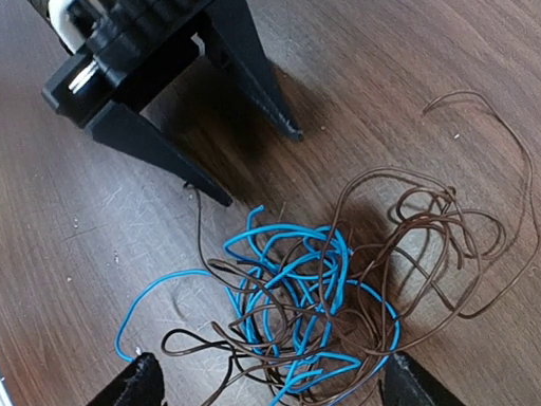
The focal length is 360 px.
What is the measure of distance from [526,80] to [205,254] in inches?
8.17

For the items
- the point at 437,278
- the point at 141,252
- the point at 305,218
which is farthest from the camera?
the point at 141,252

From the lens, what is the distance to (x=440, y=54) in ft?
0.567

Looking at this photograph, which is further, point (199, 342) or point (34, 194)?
point (34, 194)

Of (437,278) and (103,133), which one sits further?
(437,278)

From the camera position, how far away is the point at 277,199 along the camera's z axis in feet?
0.623

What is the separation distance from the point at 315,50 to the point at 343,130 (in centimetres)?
5.3

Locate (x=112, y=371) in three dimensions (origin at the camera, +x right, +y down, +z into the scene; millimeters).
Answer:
(-105, 114, 207)

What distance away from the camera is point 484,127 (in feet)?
0.532

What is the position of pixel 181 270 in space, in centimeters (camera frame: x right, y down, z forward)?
(-5.1, 3.9, 20.1)

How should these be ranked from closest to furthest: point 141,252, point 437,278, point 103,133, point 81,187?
point 103,133
point 437,278
point 141,252
point 81,187

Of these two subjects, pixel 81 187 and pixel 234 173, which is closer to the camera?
pixel 234 173

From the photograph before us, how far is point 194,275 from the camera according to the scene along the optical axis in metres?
0.198

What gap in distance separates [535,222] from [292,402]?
15.8 centimetres

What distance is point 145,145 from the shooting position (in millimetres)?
149

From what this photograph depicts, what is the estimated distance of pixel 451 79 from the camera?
0.557 ft

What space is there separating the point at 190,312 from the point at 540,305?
0.191 m

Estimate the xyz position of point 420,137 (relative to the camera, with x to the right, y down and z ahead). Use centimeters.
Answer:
(7.7, -3.3, 17.2)

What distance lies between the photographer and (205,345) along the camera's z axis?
7.48 inches

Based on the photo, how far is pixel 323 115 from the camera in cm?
18.8

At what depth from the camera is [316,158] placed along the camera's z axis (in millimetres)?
186

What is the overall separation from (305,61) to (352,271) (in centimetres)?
11.9

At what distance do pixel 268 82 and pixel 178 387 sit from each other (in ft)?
0.587
